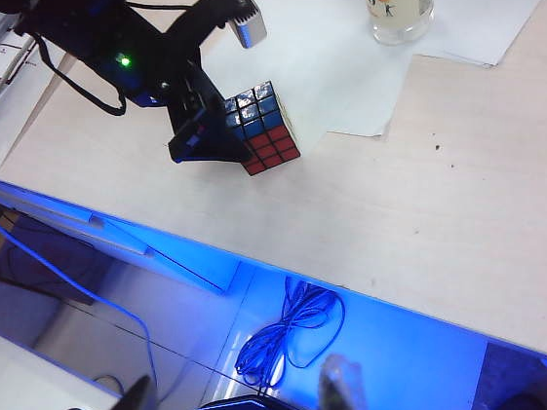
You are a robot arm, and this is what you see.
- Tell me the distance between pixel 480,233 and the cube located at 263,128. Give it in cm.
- around 20.7 cm
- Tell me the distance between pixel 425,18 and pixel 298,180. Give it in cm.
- around 20.7 cm
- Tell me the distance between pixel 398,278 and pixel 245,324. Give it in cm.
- around 89.1 cm
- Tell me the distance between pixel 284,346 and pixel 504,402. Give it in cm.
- around 50.3 cm
